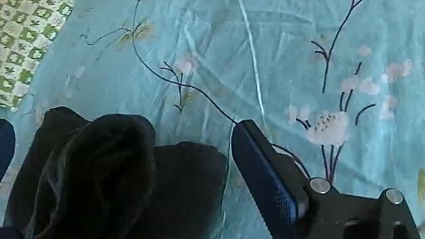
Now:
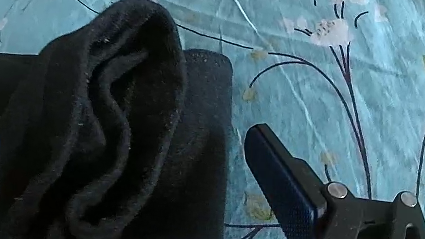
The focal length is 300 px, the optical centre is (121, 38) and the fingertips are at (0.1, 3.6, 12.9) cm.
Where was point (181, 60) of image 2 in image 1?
[150, 164]
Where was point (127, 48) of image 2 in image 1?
[111, 150]
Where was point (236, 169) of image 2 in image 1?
out of view
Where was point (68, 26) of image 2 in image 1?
[130, 83]
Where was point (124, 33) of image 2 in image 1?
[106, 141]
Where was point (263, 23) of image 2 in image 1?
[271, 108]
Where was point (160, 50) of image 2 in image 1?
[139, 152]
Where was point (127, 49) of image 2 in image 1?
[112, 150]
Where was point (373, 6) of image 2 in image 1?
[383, 97]
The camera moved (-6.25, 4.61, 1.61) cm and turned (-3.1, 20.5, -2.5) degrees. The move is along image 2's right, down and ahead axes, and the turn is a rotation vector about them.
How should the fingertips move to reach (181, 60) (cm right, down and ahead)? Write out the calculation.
Match in image 1: (150, 164)
Lens distortion: large, but it mostly cancels out here
Corrected for the turn = (150, 164) rotated by (3.1, -20.5, 2.5) degrees = (36, 148)
Shift in x = 36 − 181 = -145 px
Pixels from centre = 36 − 121 = -85 px
Depth = (focal length × move right − pixels from centre × move ahead) / shift = (300 × (-6.25) − (-85) × 1.61) / (-145) = (-1875 − (-136.85)) / (-145) = -1738.15 / (-145) = 12.0 cm
Right of the camera = (x − centre x) × depth / focal length = (181 − 121) × 12.0 / 300 = 2.4 cm
Down from the camera = (y − centre y) × depth / focal length = (60 − 38) × 12.0 / 300 = 0.9 cm
Offset = (right, down, depth) − fingertips = (2.4, 0.9, 12.0) − (0.1, 3.6, 12.9) = (2.3, -2.7, -0.9) cm
Would closing now pinch that exact spot? no
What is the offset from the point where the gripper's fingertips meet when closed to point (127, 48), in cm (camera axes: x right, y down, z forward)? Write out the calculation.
Match in image 1: (111, 150)
Lens distortion: small
Corrected for the turn = (111, 150) rotated by (3.1, -20.5, 2.5) degrees = (-6, 137)
Shift in x = -6 − 127 = -133 px
Pixels from centre = -6 − 121 = -127 px
Depth = (focal length × move right − pixels from centre × move ahead) / shift = (300 × (-6.25) − (-127) × 1.61) / (-133) = (-1875 − (-204.47)) / (-133) = -1670.53 / (-133) = 12.6 cm
Right of the camera = (x − centre x) × depth / focal length = (127 − 121) × 12.6 / 300 = 0.3 cm
Down from the camera = (y − centre y) × depth / focal length = (48 − 38) × 12.6 / 300 = 0.4 cm
Offset = (right, down, depth) − fingertips = (0.3, 0.4, 12.6) − (0.1, 3.6, 12.9) = (0.2, -3.2, -0.3) cm
Would closing now pinch that exact spot? no
